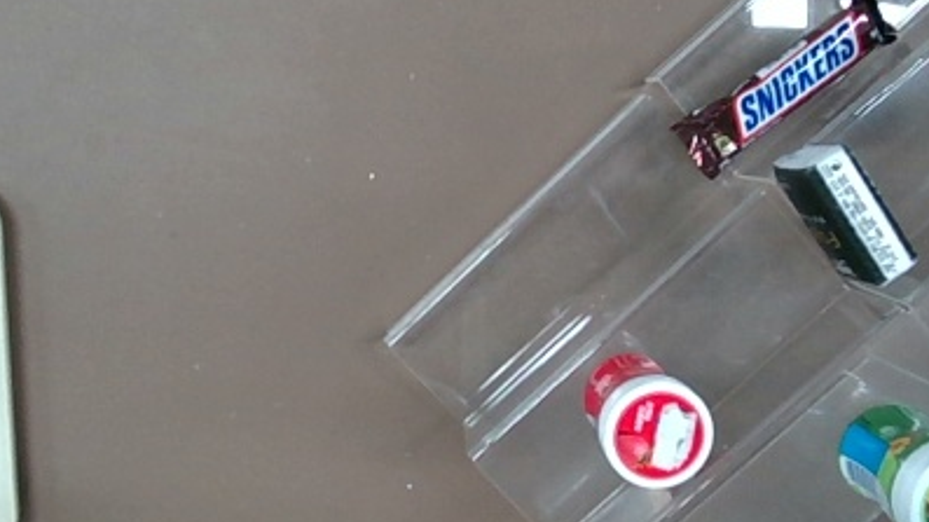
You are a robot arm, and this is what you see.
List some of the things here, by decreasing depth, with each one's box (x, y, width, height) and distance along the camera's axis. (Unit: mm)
small black box: [772, 145, 145, 141]; 434 mm
white red-lidded jar: [585, 353, 129, 136]; 404 mm

